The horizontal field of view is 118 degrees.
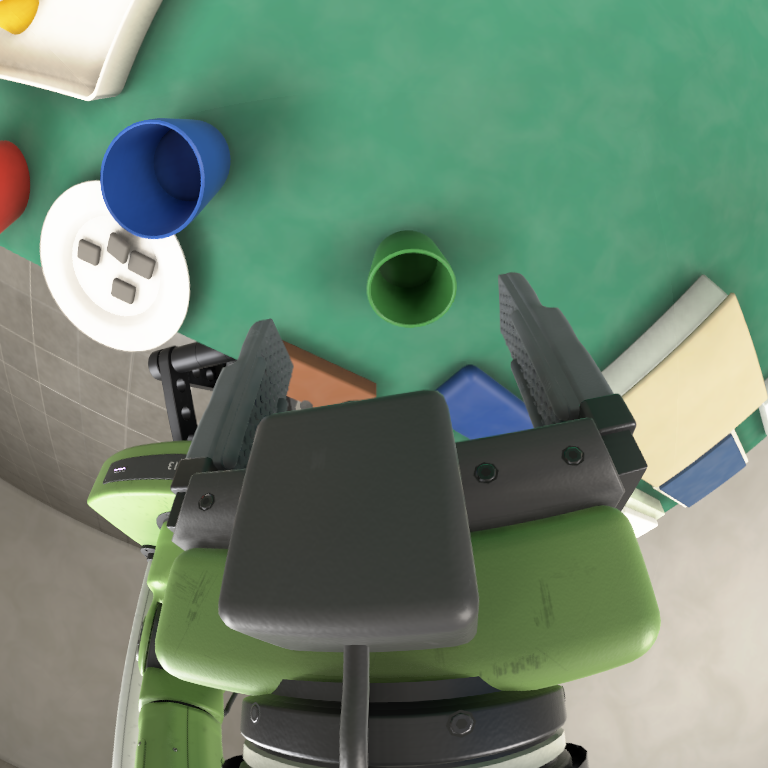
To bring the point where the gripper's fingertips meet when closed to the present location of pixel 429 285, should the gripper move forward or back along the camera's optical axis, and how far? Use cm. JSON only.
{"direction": "forward", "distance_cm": 15.5}

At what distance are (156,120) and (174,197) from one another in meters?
0.099

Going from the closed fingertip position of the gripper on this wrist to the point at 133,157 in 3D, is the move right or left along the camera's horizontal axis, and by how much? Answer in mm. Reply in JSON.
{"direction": "left", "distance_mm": 190}

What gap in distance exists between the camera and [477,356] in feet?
1.250

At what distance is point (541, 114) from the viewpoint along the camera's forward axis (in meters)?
0.217

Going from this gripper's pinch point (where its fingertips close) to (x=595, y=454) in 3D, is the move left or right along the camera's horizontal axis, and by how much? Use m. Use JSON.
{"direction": "right", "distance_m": 0.040}

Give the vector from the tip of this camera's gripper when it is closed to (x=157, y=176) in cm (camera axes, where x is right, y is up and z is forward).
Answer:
(-19.0, 14.6, 8.1)

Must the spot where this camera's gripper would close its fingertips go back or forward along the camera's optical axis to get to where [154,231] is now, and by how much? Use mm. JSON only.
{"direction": "forward", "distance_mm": 63}

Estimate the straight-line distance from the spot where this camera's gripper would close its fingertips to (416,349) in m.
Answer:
0.221

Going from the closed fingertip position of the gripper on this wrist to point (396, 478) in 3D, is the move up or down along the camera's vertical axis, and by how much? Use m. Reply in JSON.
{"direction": "down", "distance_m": 0.038}

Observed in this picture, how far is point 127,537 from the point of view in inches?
109.40

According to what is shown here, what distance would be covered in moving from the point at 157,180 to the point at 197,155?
0.100m

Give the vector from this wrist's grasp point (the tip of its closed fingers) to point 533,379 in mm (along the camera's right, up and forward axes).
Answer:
(47, -25, -40)

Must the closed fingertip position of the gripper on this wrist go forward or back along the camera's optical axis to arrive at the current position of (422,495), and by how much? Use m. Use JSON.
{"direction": "back", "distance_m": 0.113}

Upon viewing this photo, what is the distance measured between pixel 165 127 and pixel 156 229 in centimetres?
8.3

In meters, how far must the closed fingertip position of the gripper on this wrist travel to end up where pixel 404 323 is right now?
0.134

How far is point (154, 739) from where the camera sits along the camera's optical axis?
0.169 m

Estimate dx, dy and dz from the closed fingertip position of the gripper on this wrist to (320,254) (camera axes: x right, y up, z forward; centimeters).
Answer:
(-5.6, 8.4, 14.7)

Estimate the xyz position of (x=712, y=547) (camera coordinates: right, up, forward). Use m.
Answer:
(1.870, -0.931, 1.397)

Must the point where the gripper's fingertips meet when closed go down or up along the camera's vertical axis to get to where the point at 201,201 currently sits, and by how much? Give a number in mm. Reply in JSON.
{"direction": "up", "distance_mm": 92}
